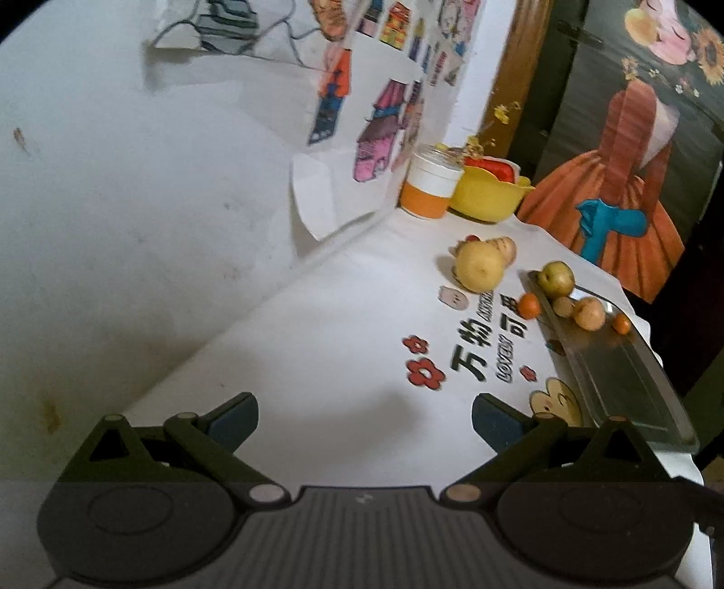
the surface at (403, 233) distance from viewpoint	17 inches
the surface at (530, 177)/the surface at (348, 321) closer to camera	the surface at (348, 321)
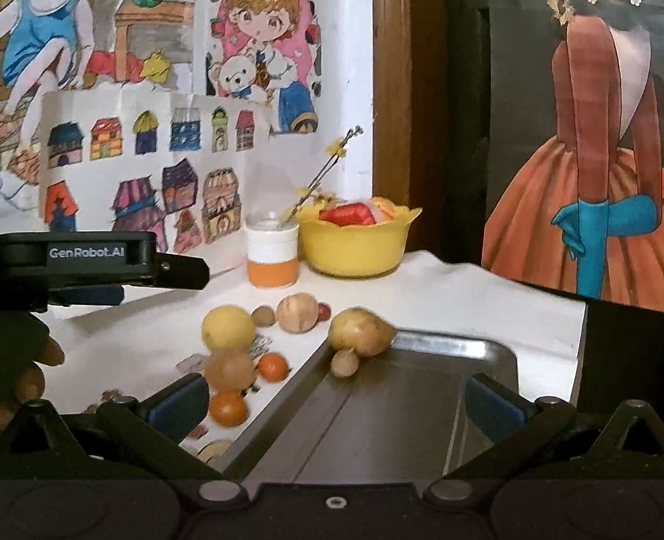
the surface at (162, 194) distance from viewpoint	18 inches
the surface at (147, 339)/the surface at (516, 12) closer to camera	the surface at (147, 339)
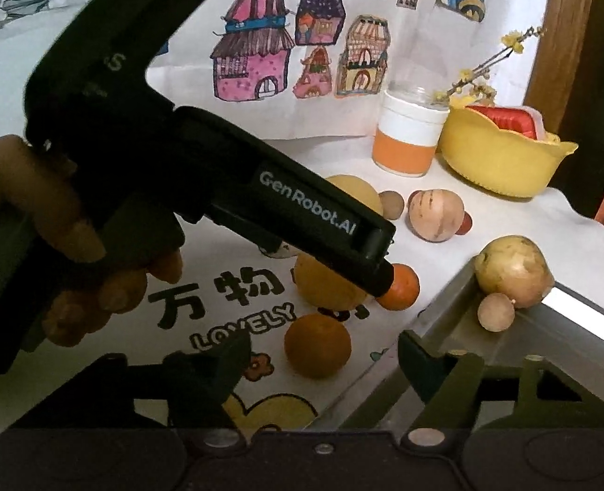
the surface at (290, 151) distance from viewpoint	15 inches
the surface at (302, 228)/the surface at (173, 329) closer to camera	the surface at (302, 228)
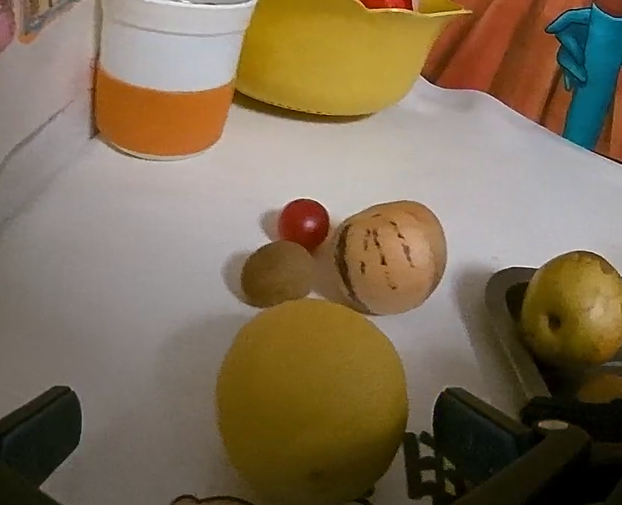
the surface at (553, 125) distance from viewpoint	30 inches
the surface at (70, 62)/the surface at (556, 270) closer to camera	the surface at (556, 270)
